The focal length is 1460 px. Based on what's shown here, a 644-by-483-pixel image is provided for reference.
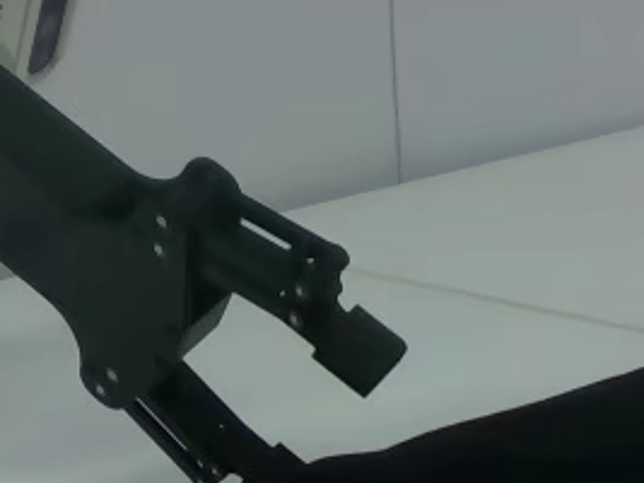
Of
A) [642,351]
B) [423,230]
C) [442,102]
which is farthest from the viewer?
[442,102]

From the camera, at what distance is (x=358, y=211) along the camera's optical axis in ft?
3.17

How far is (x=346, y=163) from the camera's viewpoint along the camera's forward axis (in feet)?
3.44

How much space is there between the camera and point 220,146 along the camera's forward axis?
0.98 meters

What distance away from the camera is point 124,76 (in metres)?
0.93

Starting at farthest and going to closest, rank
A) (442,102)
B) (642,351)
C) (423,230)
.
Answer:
(442,102) > (423,230) > (642,351)

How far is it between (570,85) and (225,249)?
79.4 centimetres

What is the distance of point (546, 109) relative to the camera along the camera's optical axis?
45.34 inches

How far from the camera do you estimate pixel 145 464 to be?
0.54m

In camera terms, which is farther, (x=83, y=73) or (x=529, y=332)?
(x=83, y=73)

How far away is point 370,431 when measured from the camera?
0.55 metres

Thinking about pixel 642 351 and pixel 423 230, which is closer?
pixel 642 351

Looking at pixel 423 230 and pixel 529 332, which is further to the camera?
pixel 423 230

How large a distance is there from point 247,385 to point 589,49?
62.7cm

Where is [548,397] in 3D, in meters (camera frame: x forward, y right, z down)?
(0.576, 0.088, 0.061)

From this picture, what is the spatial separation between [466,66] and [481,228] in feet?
0.78

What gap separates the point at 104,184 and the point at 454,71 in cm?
70.2

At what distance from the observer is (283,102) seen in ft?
3.30

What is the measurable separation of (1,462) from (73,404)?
0.07 m

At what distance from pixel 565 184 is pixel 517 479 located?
53.8 cm

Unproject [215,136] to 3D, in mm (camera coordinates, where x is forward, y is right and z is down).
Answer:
(979, -71, -70)

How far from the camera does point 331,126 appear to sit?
1.03 m

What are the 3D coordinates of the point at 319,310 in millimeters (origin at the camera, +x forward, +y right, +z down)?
(408, -1, 19)
